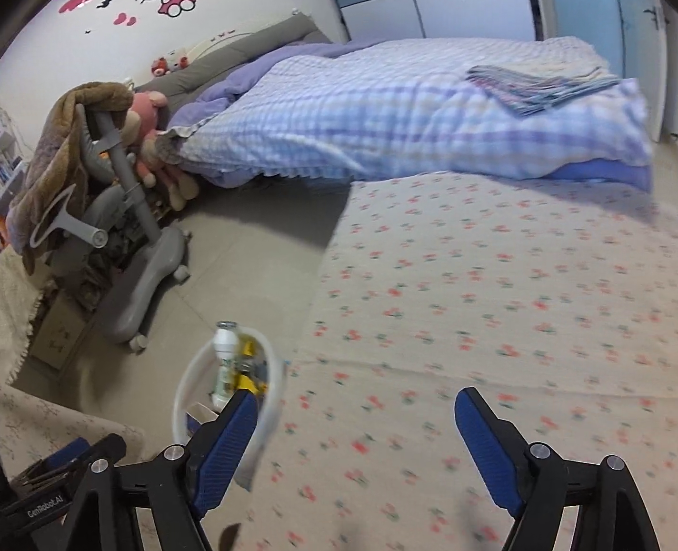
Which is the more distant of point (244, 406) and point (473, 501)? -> point (473, 501)
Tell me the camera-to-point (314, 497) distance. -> 19.3 centimetres
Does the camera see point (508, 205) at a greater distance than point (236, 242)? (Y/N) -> N
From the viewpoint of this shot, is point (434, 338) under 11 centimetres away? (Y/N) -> N
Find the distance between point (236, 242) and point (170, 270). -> 30.0 centimetres
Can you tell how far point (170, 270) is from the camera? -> 104.6 centimetres
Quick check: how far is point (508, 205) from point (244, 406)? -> 37.9 centimetres
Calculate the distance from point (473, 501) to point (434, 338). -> 14.9 centimetres
